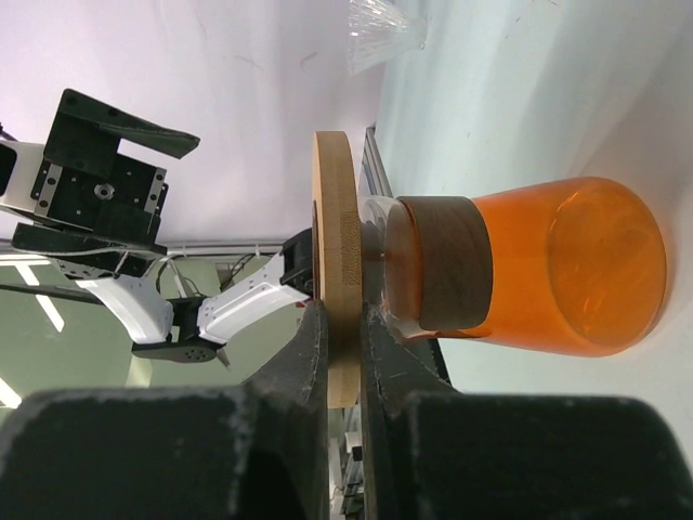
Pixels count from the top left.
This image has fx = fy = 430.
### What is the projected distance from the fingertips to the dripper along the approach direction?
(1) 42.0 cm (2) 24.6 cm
1

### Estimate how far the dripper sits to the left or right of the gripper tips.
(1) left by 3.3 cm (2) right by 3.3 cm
2

